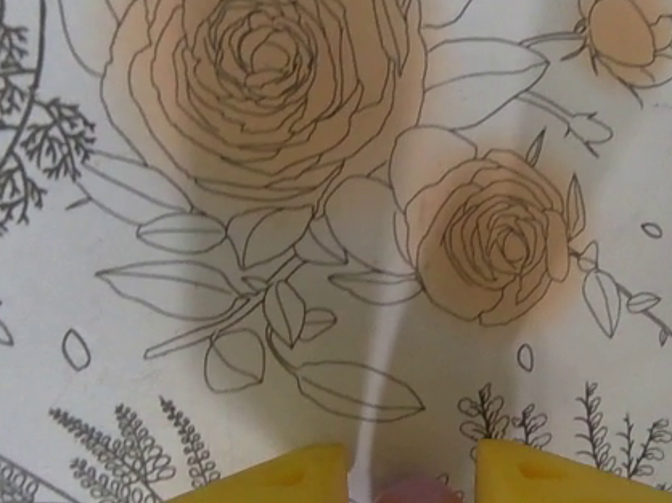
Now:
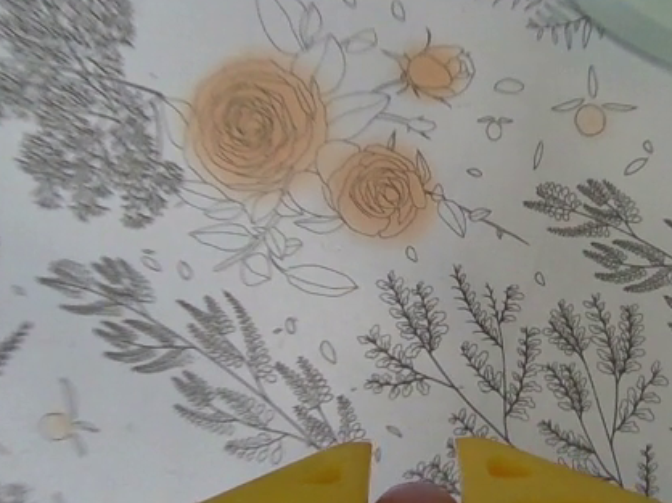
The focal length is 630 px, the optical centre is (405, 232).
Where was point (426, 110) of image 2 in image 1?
[604, 102]
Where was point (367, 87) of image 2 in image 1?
[512, 33]
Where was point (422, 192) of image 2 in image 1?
[565, 251]
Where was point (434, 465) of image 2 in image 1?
out of view
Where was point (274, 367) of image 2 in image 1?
out of view
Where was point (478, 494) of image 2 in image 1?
on the gripper
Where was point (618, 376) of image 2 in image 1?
out of view
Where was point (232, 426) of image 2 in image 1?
out of view
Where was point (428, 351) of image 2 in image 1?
out of view
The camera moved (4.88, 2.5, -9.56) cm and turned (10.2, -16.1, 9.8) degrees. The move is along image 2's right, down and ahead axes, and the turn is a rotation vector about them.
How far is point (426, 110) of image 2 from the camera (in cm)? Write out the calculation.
In image 1: (604, 102)
Lens distortion: small
With the camera's turn undone = (604, 102) rotated by (-10.2, 16.1, -9.8) degrees = (795, 155)
Parallax in x = 795 - 426 = 369 px
Pixels from centre = 795 - 405 = 390 px
Depth = (focal length · move right - pixels from centre · move ahead) / parallax = (630 · 4.88 - 390 · (-9.56)) / 369 = (3074.4 - (-3728.4)) / 369 = 6802.8 / 369 = 18.4 cm
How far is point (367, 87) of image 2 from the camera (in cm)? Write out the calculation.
In image 1: (512, 33)
Lens distortion: small
With the camera's turn undone = (512, 33) rotated by (-10.2, 16.1, -9.8) degrees = (670, 109)
Parallax in x = 670 - 367 = 303 px
Pixels from centre = 670 - 405 = 265 px
Depth = (focal length · move right - pixels from centre · move ahead) / parallax = (630 · 4.88 - 265 · (-9.56)) / 303 = (3074.4 - (-2533.4)) / 303 = 5607.8 / 303 = 18.5 cm
